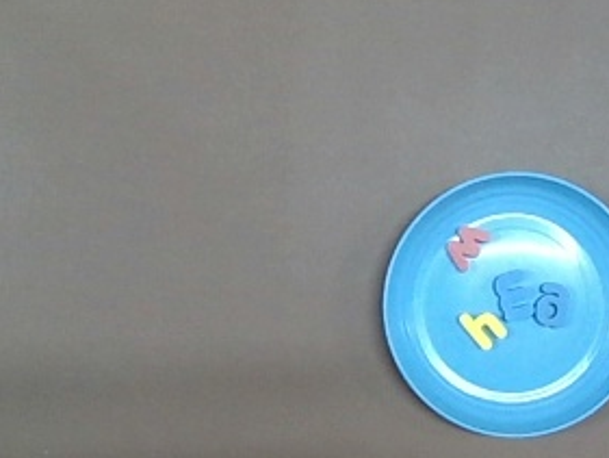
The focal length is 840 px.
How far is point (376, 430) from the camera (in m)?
0.652
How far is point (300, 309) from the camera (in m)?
0.646
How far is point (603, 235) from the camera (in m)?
0.630
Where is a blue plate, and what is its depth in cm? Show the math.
Pixel: (514, 289)
Edge pixels: (516, 172), (516, 435)
Size in pixels = 435 − 172 = 263 px
Physical size ≈ 19.6 cm
Depth = focal length × physical size / size in pixels = 840 × 19.6 / 263 = 62.6 cm
